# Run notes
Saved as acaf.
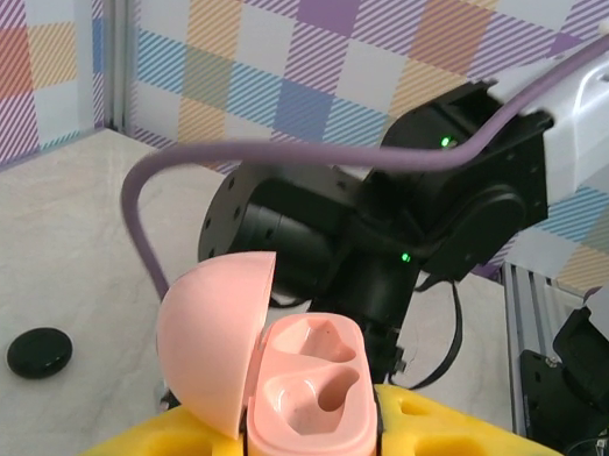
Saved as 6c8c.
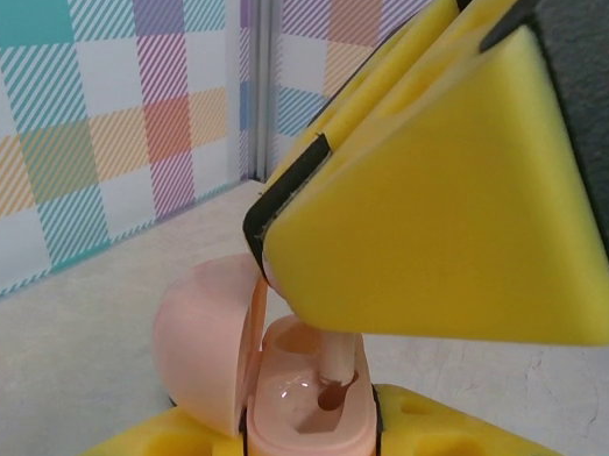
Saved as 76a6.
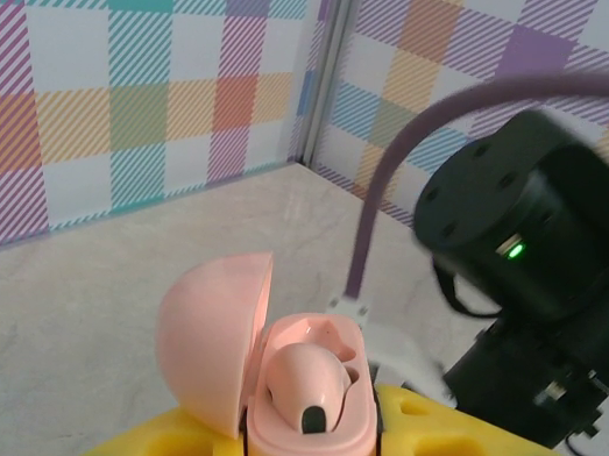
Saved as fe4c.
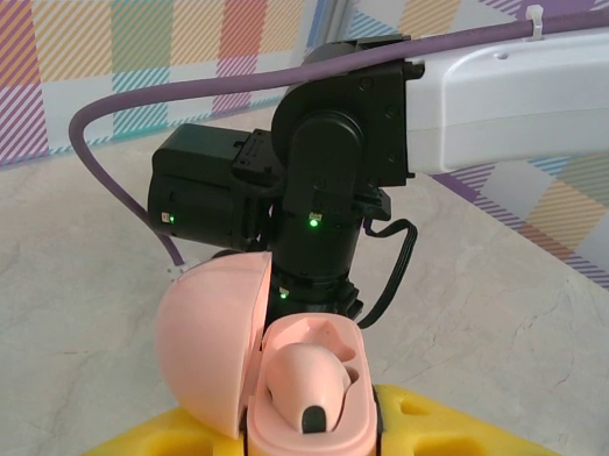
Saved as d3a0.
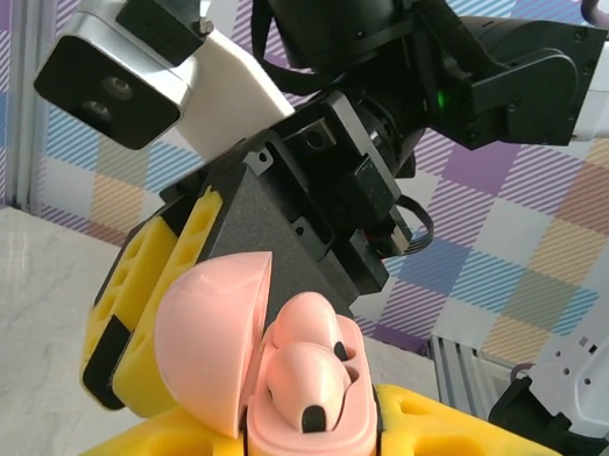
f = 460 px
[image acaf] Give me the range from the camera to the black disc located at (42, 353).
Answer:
38.9 cm.
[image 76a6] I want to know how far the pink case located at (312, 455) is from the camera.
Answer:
5.9 cm.
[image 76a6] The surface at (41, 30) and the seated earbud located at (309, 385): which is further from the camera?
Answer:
The surface at (41, 30).
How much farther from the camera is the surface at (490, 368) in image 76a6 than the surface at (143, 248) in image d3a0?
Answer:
5.2 cm.
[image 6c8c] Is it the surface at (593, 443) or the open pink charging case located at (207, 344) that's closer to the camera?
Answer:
The open pink charging case located at (207, 344).
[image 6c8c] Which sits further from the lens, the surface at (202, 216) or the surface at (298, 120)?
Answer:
The surface at (298, 120).
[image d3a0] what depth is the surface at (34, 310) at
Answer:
53.2 cm.
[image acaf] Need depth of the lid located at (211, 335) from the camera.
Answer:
6.7 cm.
